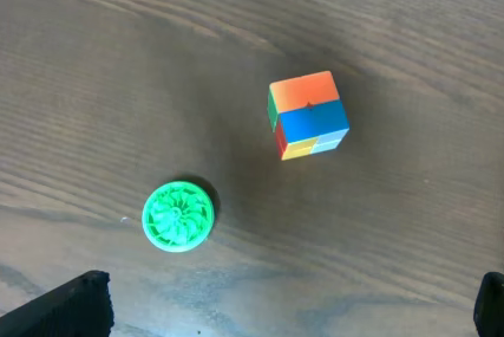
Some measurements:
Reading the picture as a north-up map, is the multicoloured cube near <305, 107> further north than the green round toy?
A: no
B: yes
B
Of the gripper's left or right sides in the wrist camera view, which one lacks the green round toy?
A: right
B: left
A
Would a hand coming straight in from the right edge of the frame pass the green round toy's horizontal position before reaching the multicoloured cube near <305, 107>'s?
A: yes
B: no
B
